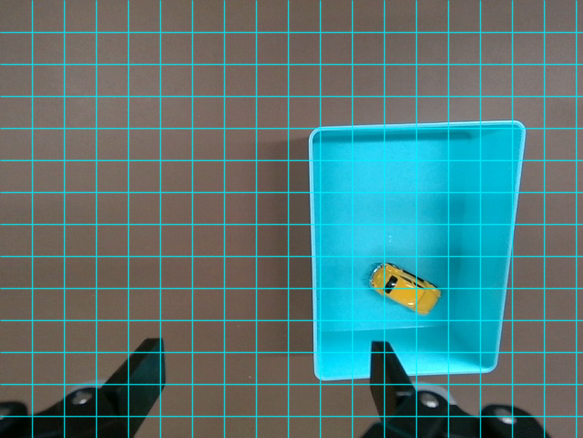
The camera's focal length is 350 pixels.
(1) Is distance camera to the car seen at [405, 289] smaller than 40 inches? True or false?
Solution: True
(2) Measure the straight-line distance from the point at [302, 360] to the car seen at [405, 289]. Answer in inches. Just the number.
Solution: 8.0
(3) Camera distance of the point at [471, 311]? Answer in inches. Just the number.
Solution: 19.7
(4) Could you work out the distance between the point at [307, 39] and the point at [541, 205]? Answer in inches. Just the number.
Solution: 16.1
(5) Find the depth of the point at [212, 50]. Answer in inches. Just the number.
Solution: 17.9
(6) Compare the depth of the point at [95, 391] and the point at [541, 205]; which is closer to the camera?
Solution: point at [95, 391]
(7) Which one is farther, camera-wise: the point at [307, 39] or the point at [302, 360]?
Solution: point at [302, 360]
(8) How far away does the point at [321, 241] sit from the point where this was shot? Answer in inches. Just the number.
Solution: 20.4
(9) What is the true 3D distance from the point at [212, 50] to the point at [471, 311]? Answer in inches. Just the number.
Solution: 19.8
